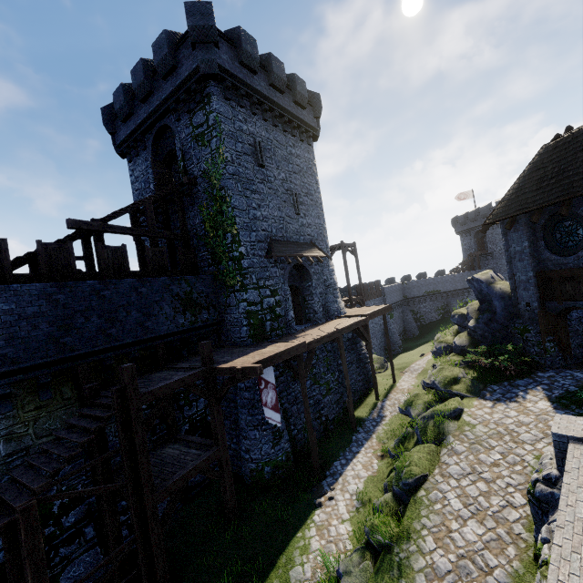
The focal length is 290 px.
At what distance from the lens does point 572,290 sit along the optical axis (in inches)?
505

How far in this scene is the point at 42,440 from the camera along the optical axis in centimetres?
955

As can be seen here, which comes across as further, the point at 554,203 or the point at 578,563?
the point at 554,203

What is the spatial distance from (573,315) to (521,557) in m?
12.6

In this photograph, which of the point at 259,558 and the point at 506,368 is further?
the point at 506,368

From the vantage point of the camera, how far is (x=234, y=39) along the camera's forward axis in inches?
629

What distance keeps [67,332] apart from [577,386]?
1933 cm

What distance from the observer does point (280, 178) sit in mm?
18594

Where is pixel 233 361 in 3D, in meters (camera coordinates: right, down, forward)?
(-2.30, 2.77, 11.60)

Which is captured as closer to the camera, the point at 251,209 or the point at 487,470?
the point at 487,470

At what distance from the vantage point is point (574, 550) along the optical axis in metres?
3.91

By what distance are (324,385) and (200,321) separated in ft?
28.0

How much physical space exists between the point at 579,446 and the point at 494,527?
136 inches

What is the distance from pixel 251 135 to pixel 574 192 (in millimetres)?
15487

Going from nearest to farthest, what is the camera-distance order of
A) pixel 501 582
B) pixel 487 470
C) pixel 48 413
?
pixel 501 582 → pixel 487 470 → pixel 48 413

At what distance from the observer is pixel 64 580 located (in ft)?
31.3

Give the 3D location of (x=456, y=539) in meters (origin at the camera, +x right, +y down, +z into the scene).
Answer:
(4.26, 6.40, 7.52)

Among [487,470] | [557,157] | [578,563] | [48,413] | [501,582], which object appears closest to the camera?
[578,563]

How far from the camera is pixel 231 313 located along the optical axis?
1566 cm

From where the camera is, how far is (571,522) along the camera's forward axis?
4316mm

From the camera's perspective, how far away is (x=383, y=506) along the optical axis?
30.4 feet

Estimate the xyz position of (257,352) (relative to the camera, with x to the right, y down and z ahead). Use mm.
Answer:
(-1489, 2640, 12703)

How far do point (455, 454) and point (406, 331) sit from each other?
37344mm
